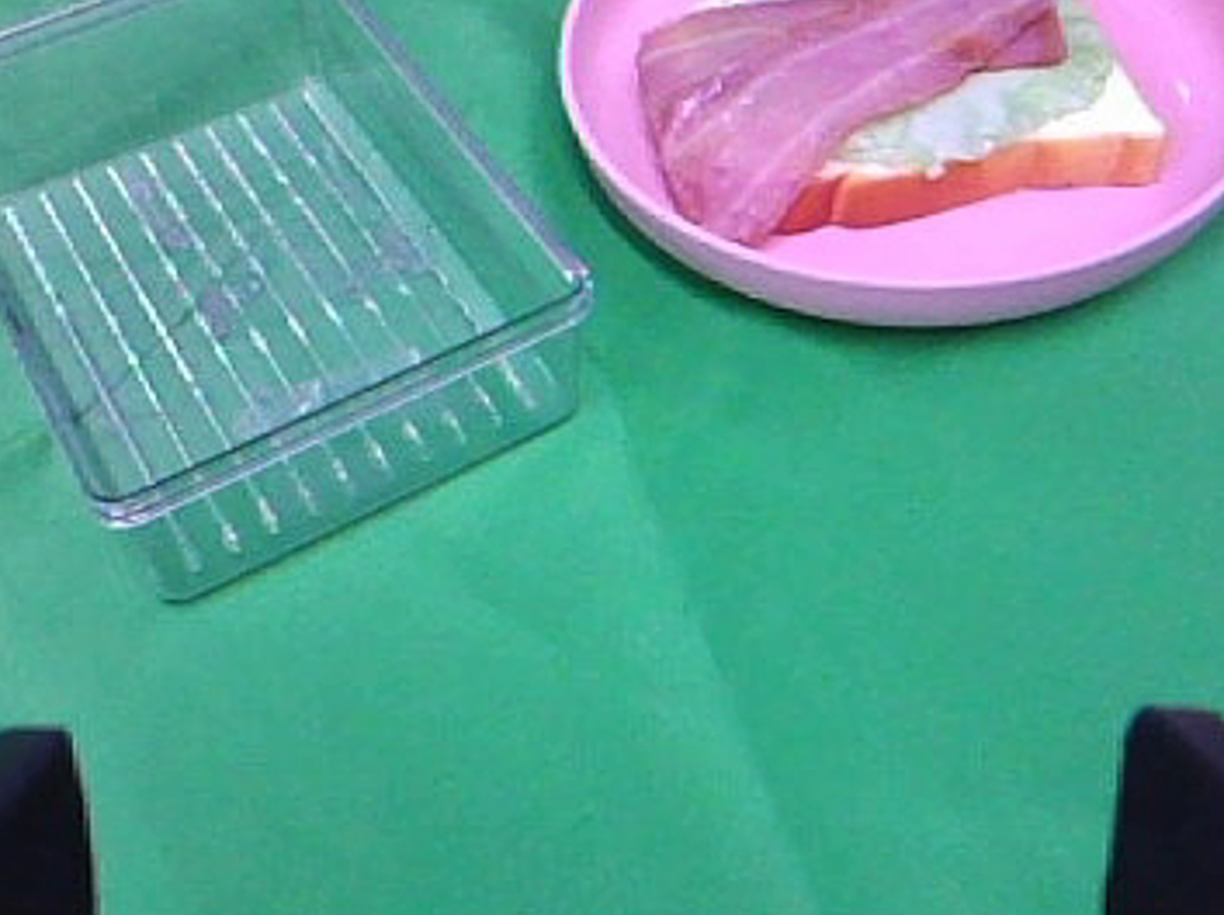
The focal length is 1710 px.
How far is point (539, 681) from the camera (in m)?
0.410
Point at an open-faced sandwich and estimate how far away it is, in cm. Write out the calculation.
Pixel: (903, 67)
Edges: (647, 108), (1106, 38)
Size in pixels = √((1106 - 647)² + (108 - 38)²) = 464 px
True size ≈ 13.9 cm
Distance from the camera = focal length × true size / size in pixels = 1710 × 13.9 / 464 = 51.2 cm
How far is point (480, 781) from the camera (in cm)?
39.4
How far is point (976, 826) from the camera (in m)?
0.380
